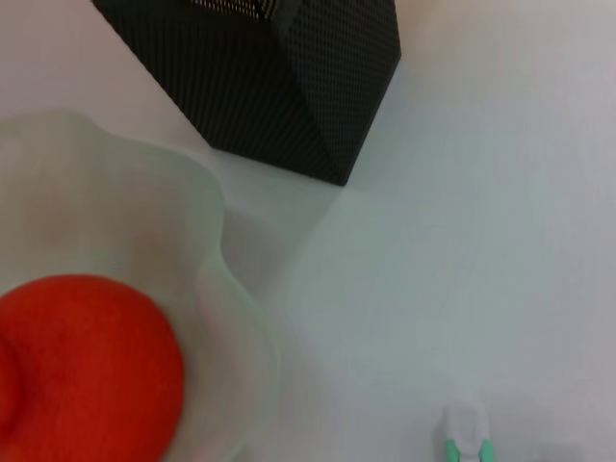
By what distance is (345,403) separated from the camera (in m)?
0.225

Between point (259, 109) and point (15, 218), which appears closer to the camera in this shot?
point (259, 109)

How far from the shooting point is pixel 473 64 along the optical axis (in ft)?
0.853

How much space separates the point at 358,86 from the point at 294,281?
0.275 ft

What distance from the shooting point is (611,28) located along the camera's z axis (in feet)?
0.820

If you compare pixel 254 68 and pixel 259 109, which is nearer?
pixel 254 68

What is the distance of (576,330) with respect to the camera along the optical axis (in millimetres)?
214

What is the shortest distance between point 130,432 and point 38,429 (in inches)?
1.16

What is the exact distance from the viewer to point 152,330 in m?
0.223

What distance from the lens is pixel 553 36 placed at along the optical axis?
0.837ft

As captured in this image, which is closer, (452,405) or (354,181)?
(452,405)

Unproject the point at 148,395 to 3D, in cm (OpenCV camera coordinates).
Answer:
(-5.5, 5.8, 21.2)

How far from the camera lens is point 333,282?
0.242 m

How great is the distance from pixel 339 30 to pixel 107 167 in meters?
0.106

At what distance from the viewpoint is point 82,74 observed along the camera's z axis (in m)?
0.314

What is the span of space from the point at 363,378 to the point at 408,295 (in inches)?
1.47

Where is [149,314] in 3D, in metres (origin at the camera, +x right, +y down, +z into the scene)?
(-0.059, 0.031, 0.229)

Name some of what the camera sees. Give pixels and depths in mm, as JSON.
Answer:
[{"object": "orange", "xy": [82, 370], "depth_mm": 202}]
